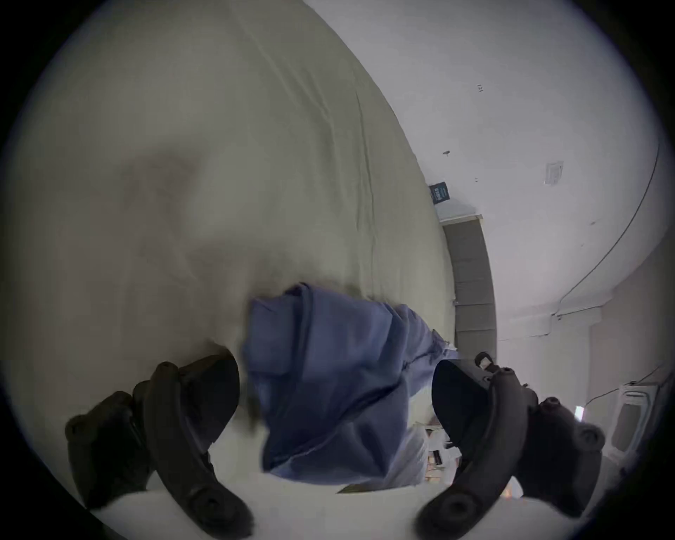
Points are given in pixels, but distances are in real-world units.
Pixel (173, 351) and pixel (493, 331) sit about 1.30m from each other.
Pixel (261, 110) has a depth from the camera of 0.14m.
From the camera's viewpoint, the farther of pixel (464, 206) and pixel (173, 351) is pixel (464, 206).
